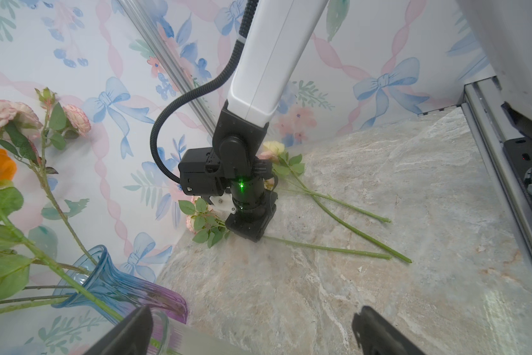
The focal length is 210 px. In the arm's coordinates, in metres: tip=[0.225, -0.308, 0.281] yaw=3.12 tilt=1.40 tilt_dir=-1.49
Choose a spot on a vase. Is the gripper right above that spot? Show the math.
Vase: at (127, 293)
Spot straight below the gripper: below the image
Offset right in the image: about -0.333 m
Offset up in the image: about 0.166 m
Image right, in the arm's axes = (cos(yaw), sin(yaw)) = (cos(3.12), sin(3.12)) = (-1.000, 0.022)
Image up, in the arm's axes = (-sin(yaw), cos(yaw)) = (-0.022, -1.000)
Move = offset right * image right + offset up * image up = -0.333 * (-1.000, 0.022) + 0.166 * (-0.022, -1.000) = (0.329, -0.173) m
New position = tip + move = (0.225, -0.308) + (0.329, -0.173) = (0.554, -0.481) m
Distance to move = sqrt(0.329^2 + (-0.173)^2) = 0.372 m
Lined up (within 0.02 m)? 0.372 >= 0.02, so no
